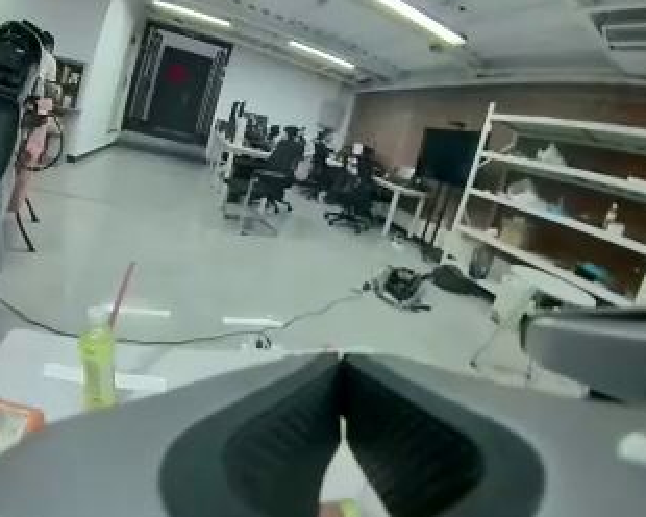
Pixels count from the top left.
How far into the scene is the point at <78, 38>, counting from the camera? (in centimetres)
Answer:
270.2 centimetres
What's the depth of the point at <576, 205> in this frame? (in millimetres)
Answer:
2516 millimetres
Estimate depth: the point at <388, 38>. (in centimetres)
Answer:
382.2 centimetres
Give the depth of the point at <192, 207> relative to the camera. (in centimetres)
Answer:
318.2 centimetres
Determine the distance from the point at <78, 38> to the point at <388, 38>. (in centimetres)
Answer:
423.5 centimetres
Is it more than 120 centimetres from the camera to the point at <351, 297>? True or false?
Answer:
true
